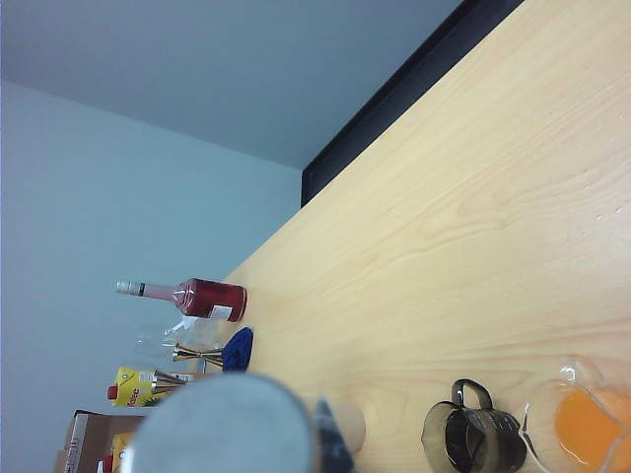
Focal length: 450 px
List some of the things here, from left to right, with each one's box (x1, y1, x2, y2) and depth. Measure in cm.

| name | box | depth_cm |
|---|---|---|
| cardboard box | [53, 410, 144, 473] | 101.9 |
| yellow juice carton | [107, 367, 202, 407] | 100.6 |
| clear glass | [135, 317, 222, 359] | 111.2 |
| metal jigger | [151, 371, 187, 394] | 102.6 |
| metal jigger | [173, 343, 224, 369] | 104.7 |
| blue cloth | [222, 327, 253, 372] | 94.9 |
| dark glass mug | [421, 379, 526, 473] | 37.4 |
| glass pitcher | [521, 357, 631, 473] | 29.3 |

